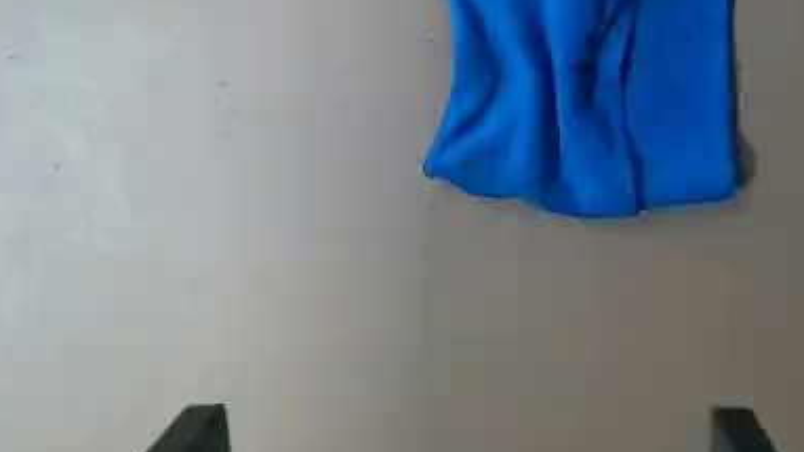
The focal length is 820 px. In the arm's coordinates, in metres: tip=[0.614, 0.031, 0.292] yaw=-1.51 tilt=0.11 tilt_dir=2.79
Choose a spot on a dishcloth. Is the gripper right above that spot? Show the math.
Dishcloth: at (586, 68)
Where the gripper would land: (528, 124)
Error right in the picture: about 0.030 m
Error up in the picture: about 0.029 m
Picture right, in the arm's axes = (cos(yaw), sin(yaw)) = (cos(-1.51), sin(-1.51)) = (0.061, -0.998)
Picture up, in the arm's axes = (-sin(yaw), cos(yaw)) = (0.998, 0.061)
Move = error right * picture right + error up * picture up = 0.030 * (0.061, -0.998) + 0.029 * (0.998, 0.061) = (0.031, -0.028) m
New position = tip + move = (0.614, 0.031) + (0.031, -0.028) = (0.645, 0.003) m
Length of the move = sqrt(0.031^2 + (-0.028)^2) = 0.042 m
Lined up (within 0.02 m)? 0.042 >= 0.02, so no
